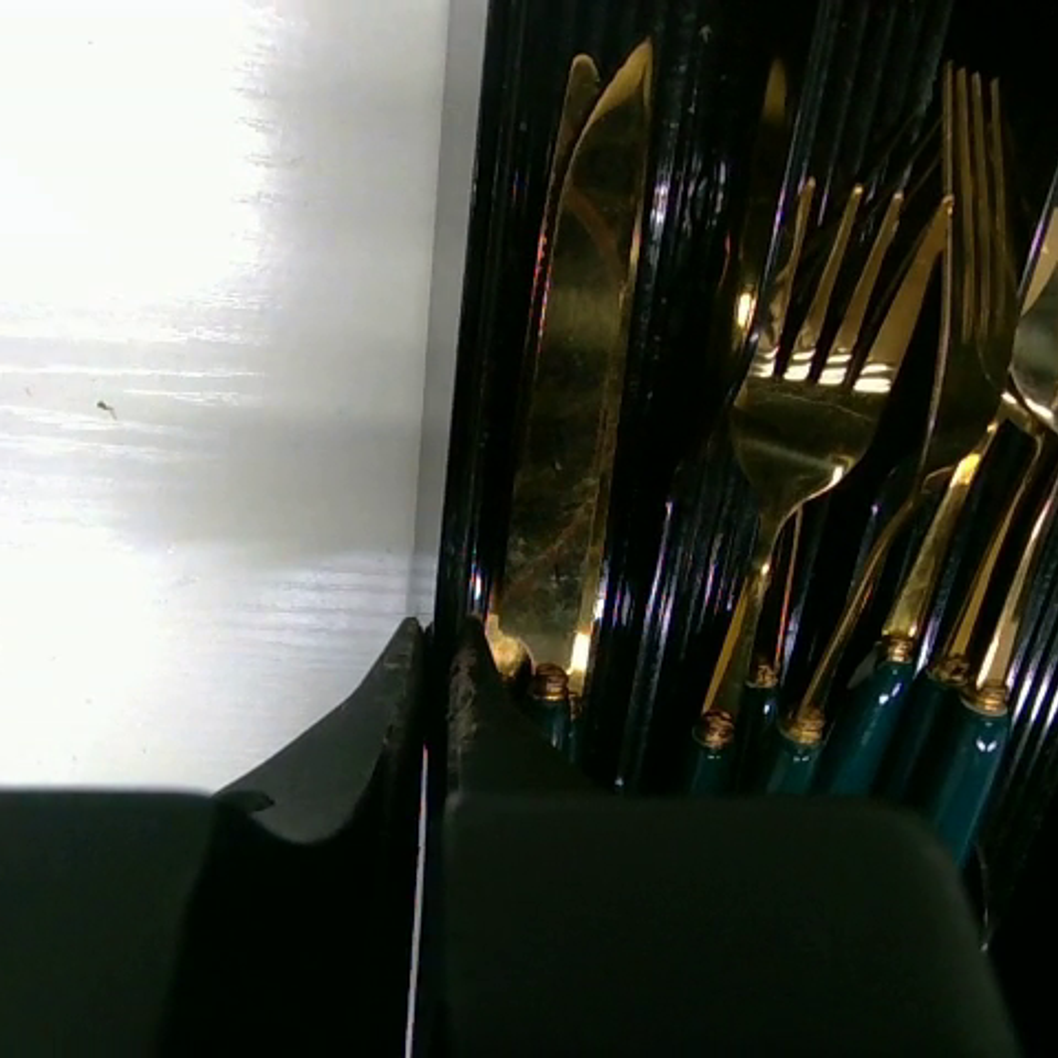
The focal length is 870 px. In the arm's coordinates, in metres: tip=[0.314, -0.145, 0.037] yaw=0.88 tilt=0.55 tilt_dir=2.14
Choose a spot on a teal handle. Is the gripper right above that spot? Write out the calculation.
Teal handle: pixel (860, 737)
Spot straight below the gripper: (427, 590)
Gap right in the image ≈ 0.078 m
Gap up in the image ≈ -0.024 m
Image right, in the arm's axes = (cos(yaw), sin(yaw)) = (cos(0.88), sin(0.88)) = (0.637, 0.771)
Image up, in the arm's axes = (-sin(yaw), cos(yaw)) = (-0.771, 0.637)
Move = gap right × image right + gap up × image up = 0.078 × (0.637, 0.771) + (-0.024) × (-0.771, 0.637) = (0.068, 0.045) m
Goal = tip + move = (0.314, -0.145) + (0.068, 0.045) = (0.382, -0.100) m
Length of the move = √(0.068² + 0.045²) = 0.082 m
Lined up (within 0.02 m)? 0.082 ≥ 0.02, so no
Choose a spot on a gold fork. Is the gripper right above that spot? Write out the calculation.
Gold fork: pixel (807, 408)
Spot straight below the gripper: (427, 590)
Gap right in the image ≈ 0.058 m
Gap up in the image ≈ 0.039 m
Image right, in the arm's axes = (cos(yaw), sin(yaw)) = (cos(0.88), sin(0.88)) = (0.637, 0.771)
Image up, in the arm's axes = (-sin(yaw), cos(yaw)) = (-0.771, 0.637)
Move = gap right × image right + gap up × image up = 0.058 × (0.637, 0.771) + 0.039 × (-0.771, 0.637) = (0.007, 0.070) m
Goal = tip + move = (0.314, -0.145) + (0.007, 0.070) = (0.321, -0.075) m
Length of the move = √(0.007² + 0.070²) = 0.070 m
Lined up (within 0.02 m)? 0.070 ≥ 0.02, so no
